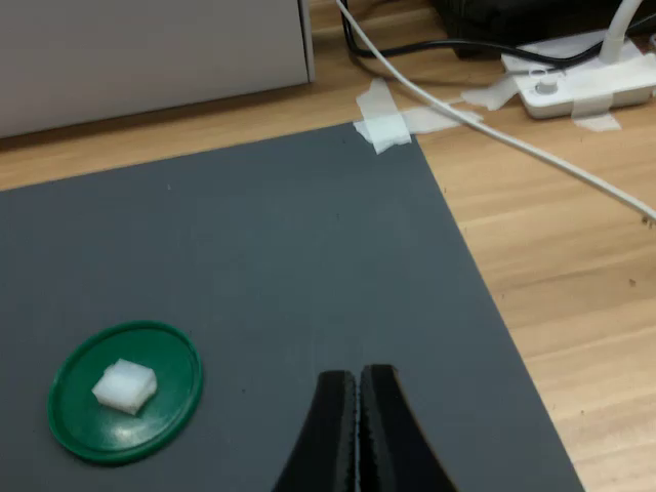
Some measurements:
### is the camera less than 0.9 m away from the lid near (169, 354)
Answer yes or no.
Yes

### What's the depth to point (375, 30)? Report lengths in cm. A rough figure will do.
Approximately 58 cm.

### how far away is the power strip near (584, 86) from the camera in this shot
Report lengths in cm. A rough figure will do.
About 47 cm from the camera.

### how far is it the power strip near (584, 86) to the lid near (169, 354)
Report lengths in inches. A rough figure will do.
Best guess: 14 in.

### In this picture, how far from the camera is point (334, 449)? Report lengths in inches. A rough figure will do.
Depth: 5 in.

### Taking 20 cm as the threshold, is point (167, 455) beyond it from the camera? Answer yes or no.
Yes

